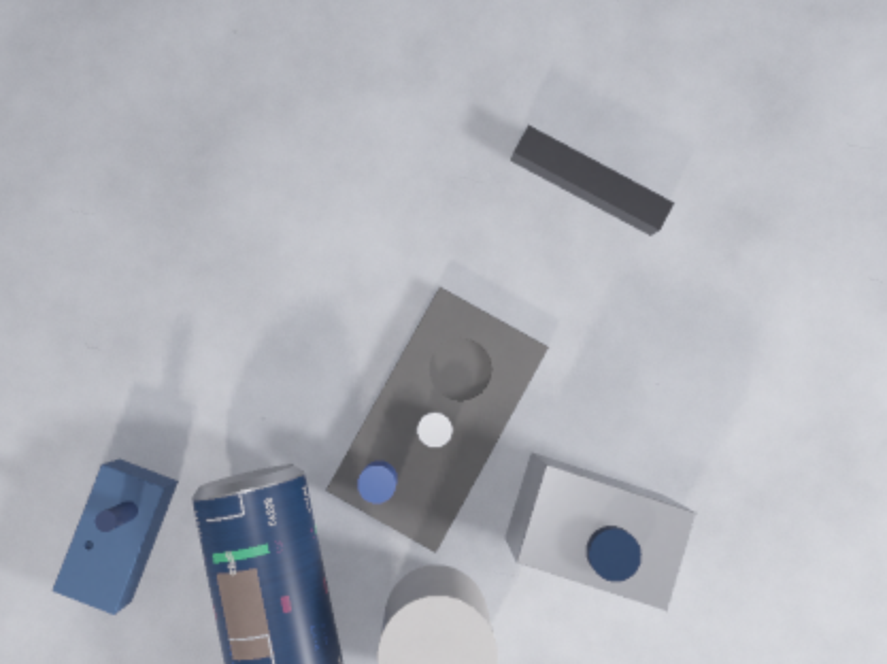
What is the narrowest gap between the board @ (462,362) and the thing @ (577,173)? approx. 75 millimetres
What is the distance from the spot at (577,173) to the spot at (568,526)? approx. 169 millimetres
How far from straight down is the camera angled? approx. 3°
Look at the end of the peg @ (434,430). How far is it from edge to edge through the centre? approx. 16 millimetres
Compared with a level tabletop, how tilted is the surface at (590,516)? approx. 1°
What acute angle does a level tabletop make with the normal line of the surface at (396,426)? approx. 90°
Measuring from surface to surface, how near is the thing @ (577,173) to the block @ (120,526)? approx. 234 millimetres
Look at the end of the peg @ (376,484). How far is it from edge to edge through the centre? approx. 18 millimetres
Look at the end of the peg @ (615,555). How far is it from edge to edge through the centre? approx. 22 millimetres
